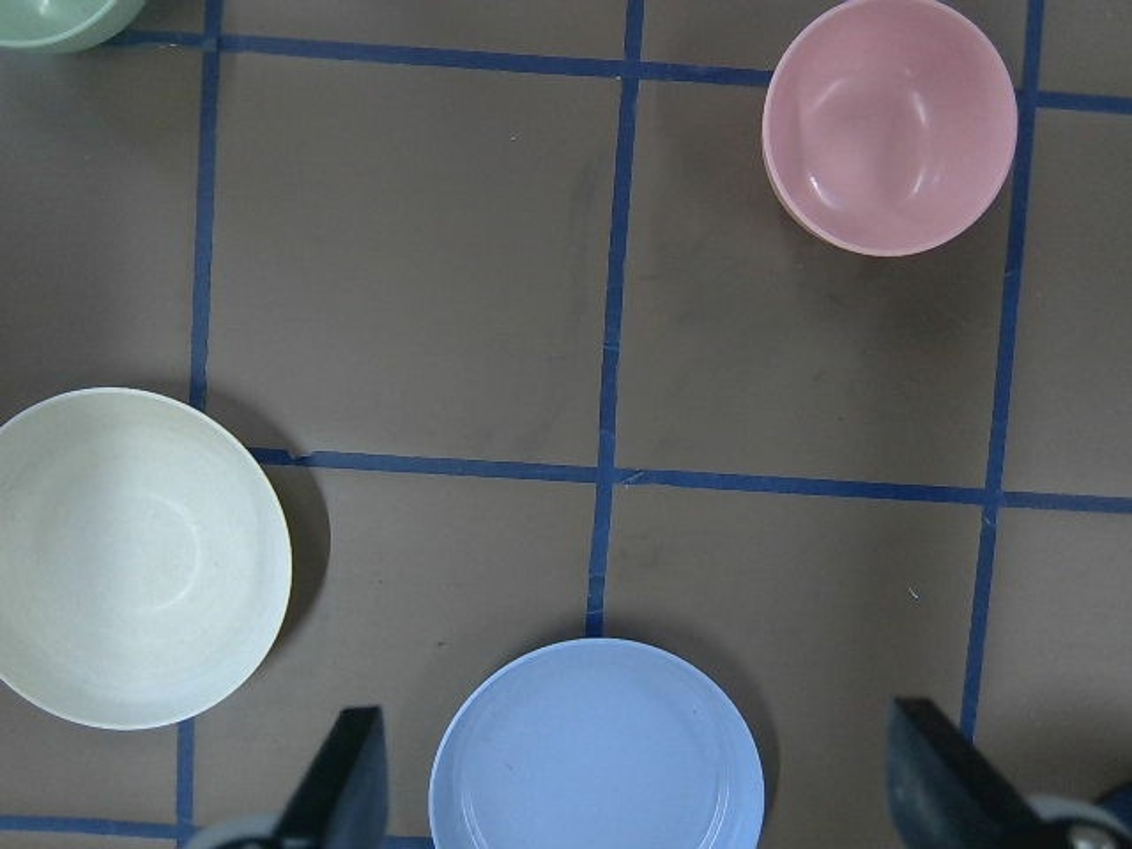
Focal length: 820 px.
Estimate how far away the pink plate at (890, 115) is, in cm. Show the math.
Actual span ≈ 13.5 cm
Opposite edges: (763, 128), (1016, 128)
Apparent span = 1016 - 763 = 253 px
Distance from the camera = focal length · actual span / apparent span = 820 · 13.5 / 253 = 43.8 cm
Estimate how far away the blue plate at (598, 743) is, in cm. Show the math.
Actual span ≈ 18.8 cm
Opposite edges: (441, 743), (754, 743)
Apparent span = 754 - 441 = 313 px
Distance from the camera = focal length · actual span / apparent span = 820 · 18.8 / 313 = 49.3 cm
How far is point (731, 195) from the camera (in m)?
0.49
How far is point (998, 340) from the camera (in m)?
0.50
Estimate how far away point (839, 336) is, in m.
0.50
